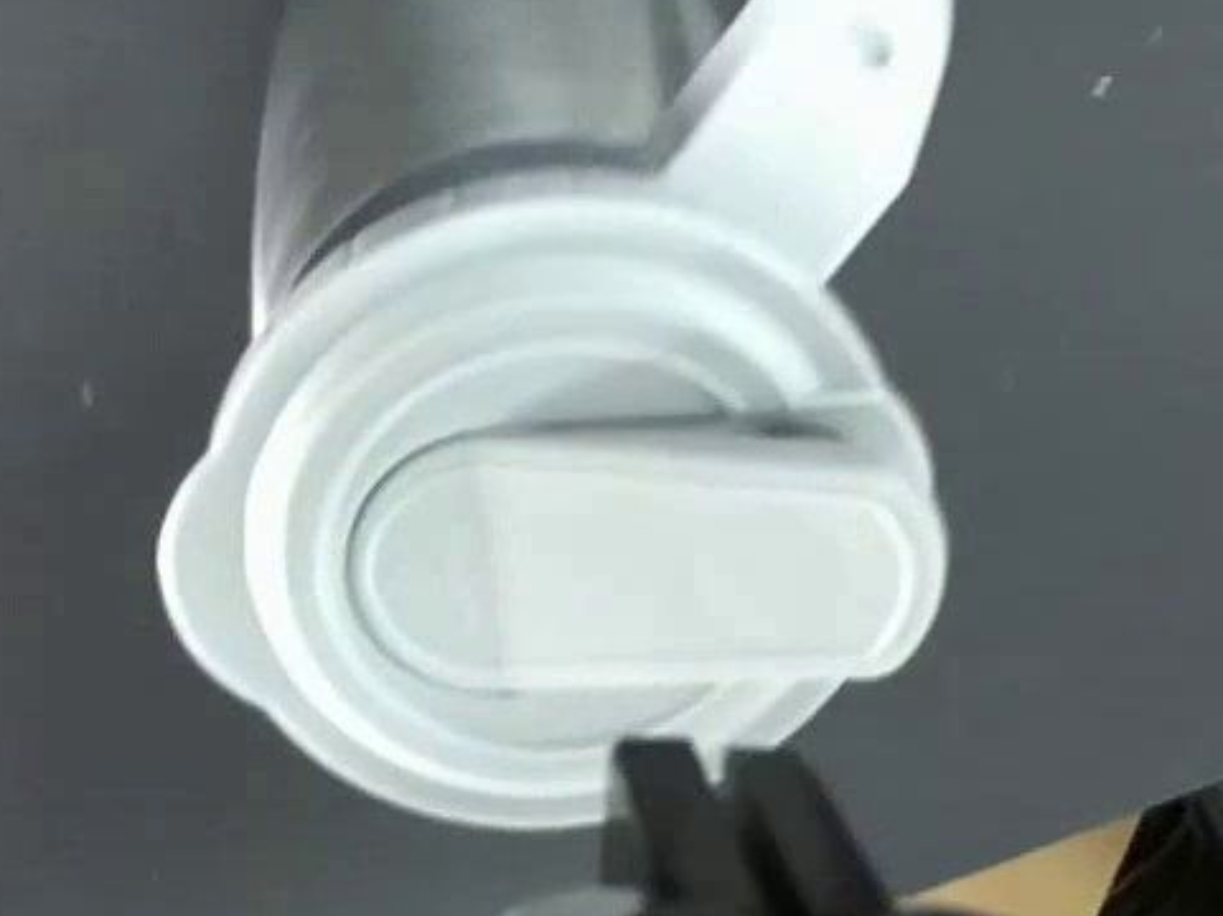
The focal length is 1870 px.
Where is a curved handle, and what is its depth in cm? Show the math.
Pixel: (804, 105)
Opposite edges: (744, 8), (947, 56)
Apparent size = √((947 − 744)² + (56 − 8)²) = 209 px
Physical size ≈ 2.5 cm
Distance = focal length × physical size ÷ apparent size = 1870 × 2.5 ÷ 209 = 22.4 cm
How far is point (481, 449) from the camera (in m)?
0.212
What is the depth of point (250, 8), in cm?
42.3
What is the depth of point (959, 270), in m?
0.455
